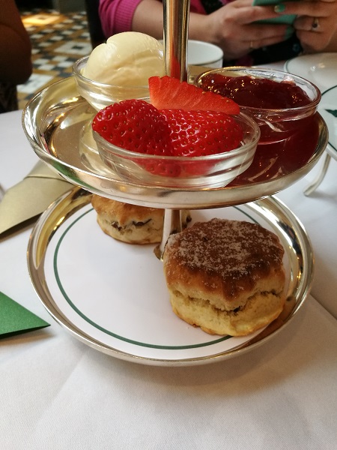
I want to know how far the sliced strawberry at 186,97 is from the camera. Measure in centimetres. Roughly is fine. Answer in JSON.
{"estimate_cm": 36}
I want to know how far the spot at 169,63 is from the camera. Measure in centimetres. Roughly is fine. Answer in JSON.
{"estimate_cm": 39}
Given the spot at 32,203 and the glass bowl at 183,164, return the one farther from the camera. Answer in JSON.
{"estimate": "spot at 32,203"}
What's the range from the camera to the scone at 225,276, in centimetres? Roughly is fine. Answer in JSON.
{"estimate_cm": 36}
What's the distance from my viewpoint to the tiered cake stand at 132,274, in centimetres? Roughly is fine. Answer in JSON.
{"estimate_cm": 41}
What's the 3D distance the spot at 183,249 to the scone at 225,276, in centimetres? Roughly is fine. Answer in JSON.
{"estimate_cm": 4}
